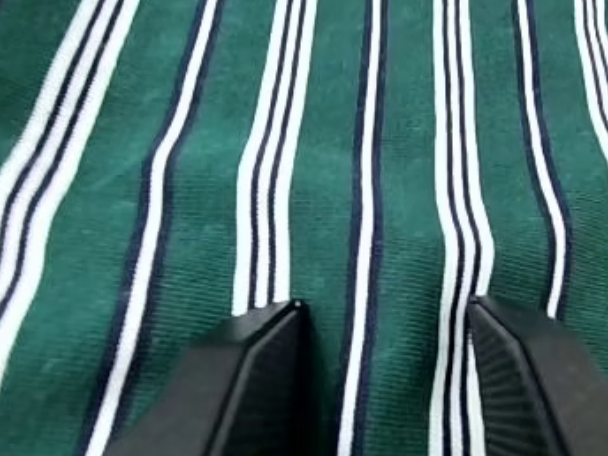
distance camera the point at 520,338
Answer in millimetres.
Along the camera's viewing axis, the point at 520,338 is 71 mm out.

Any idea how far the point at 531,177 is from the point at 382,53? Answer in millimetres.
The point at 531,177 and the point at 382,53 are 47 mm apart.

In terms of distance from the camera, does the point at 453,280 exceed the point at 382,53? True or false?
false

